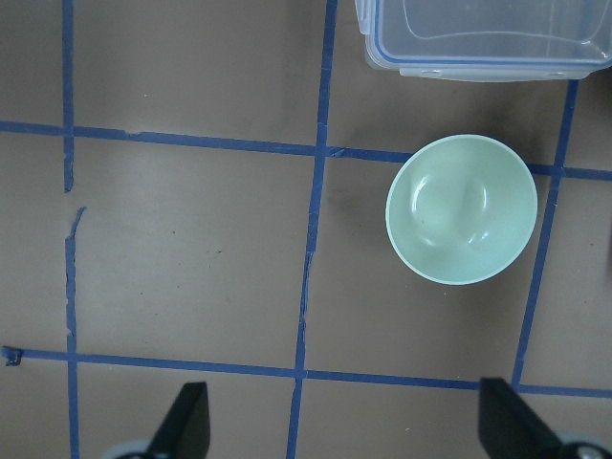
Checking: how far is pixel x=326, y=197 from my camera right now?
453 mm
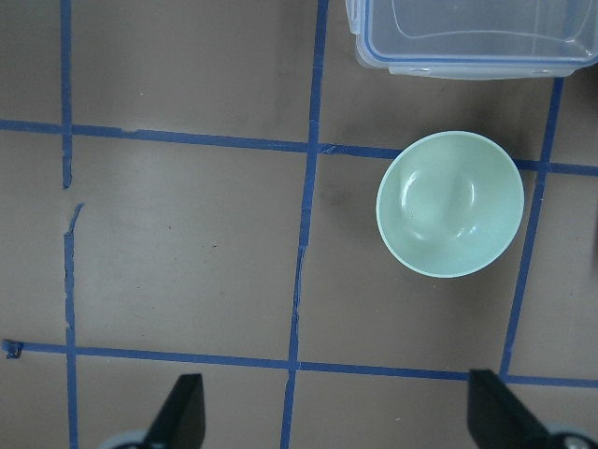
Checking: how far is pixel x=80, y=176 from my camera right now?
448 mm
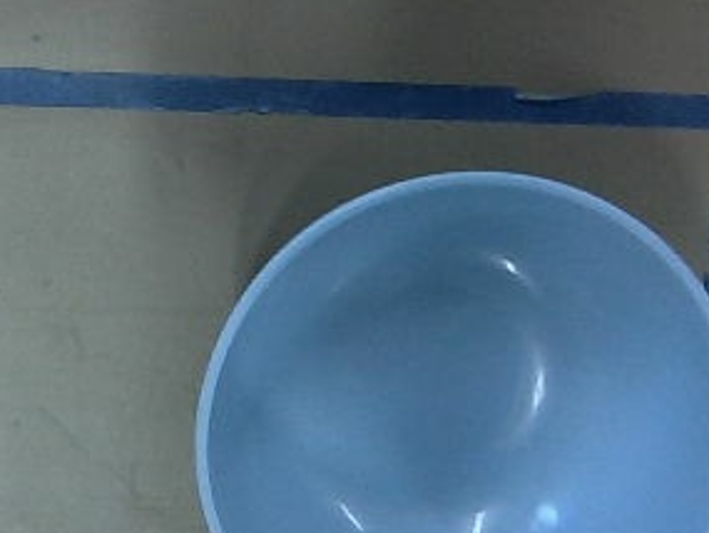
Checking: how far is pixel x=6, y=95 from my camera right now?
313 mm
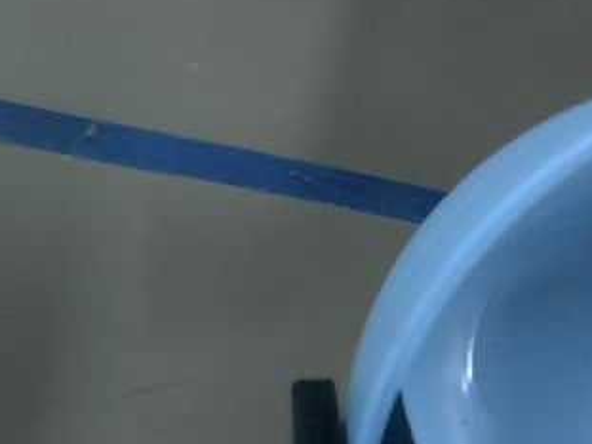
Checking: how far is pixel x=375, y=422 from my camera right now?
146 mm
